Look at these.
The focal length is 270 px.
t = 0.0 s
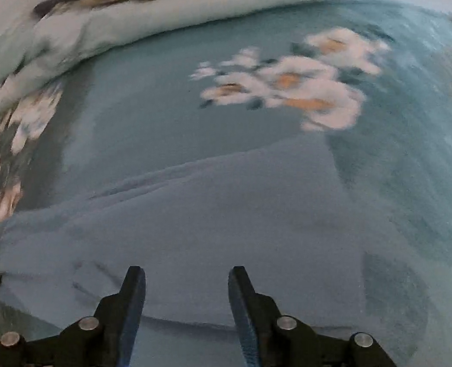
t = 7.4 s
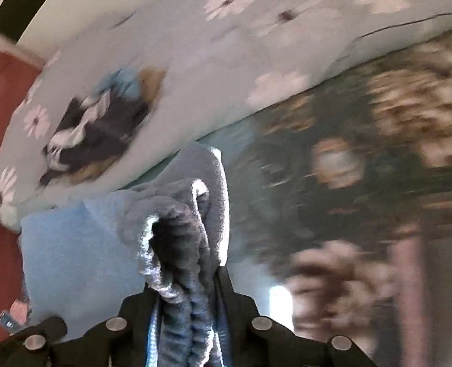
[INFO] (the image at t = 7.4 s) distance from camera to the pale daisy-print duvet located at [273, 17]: 0.48 meters.
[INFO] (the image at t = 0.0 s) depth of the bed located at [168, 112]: 0.29 meters.
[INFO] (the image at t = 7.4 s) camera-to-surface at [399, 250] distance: 0.27 meters.
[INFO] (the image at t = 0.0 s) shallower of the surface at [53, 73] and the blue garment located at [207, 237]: The blue garment located at [207, 237].
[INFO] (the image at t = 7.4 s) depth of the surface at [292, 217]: 0.37 meters.
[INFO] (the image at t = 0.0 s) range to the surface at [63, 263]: 0.23 meters.
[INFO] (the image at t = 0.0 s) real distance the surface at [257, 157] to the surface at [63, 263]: 0.22 meters.
